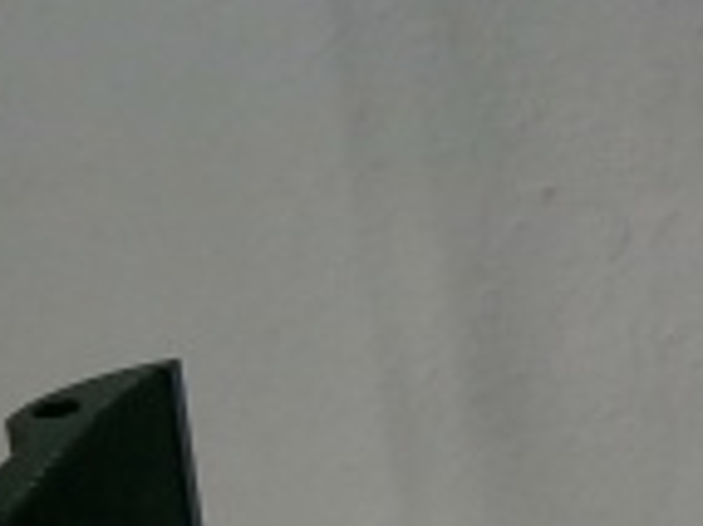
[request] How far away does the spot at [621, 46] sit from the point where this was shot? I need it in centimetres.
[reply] I'd say 16.5 centimetres.
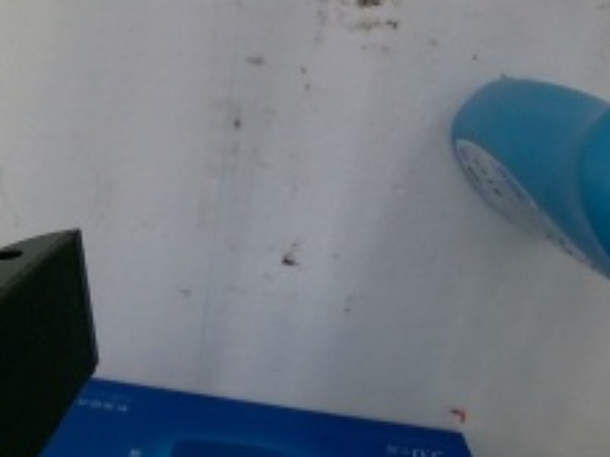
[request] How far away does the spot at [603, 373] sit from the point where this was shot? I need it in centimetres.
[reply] I'd say 33.7 centimetres.
